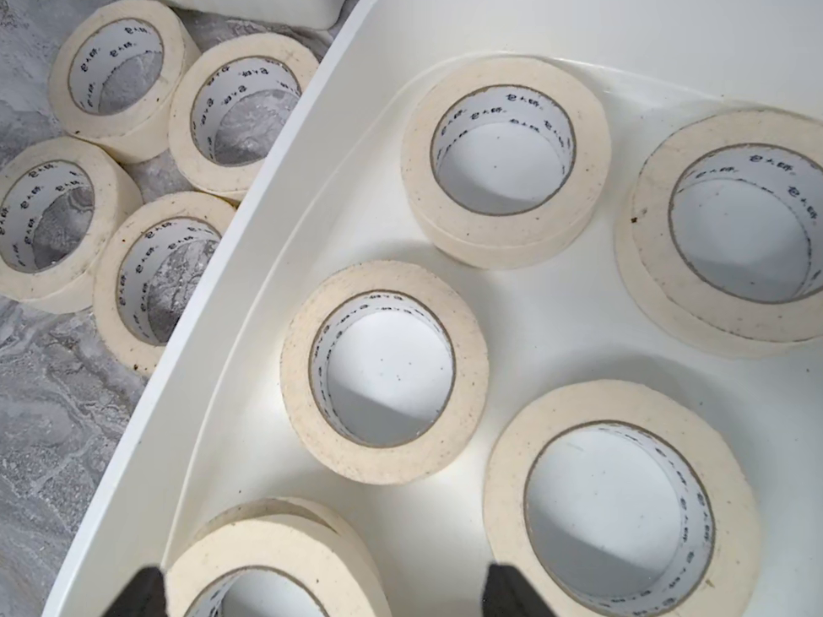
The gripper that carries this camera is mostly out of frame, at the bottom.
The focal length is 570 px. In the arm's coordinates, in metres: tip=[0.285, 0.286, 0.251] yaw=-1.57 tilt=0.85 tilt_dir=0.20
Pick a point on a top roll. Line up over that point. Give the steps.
Top roll: at (483, 118)
Going straight down, the gripper lands at: (425, 541)
Offset right in the picture ~ 0.051 m
Offset up in the picture ~ 0.243 m
Picture right, in the arm's axes = (cos(yaw), sin(yaw)) = (cos(-1.57), sin(-1.57)) = (0.001, -1.000)
Picture up, in the arm's axes = (-sin(yaw), cos(yaw)) = (1.000, 0.001)
Move = offset right * picture right + offset up * picture up = 0.051 * (0.001, -1.000) + 0.243 * (1.000, 0.001) = (0.243, -0.051) m
New position = tip + move = (0.285, 0.286) + (0.243, -0.051) = (0.528, 0.235) m
Length of the move = sqrt(0.243**2 + (-0.051)**2) = 0.248 m
Lined up before moving (within 0.02 m)? 0.248 >= 0.02, so no
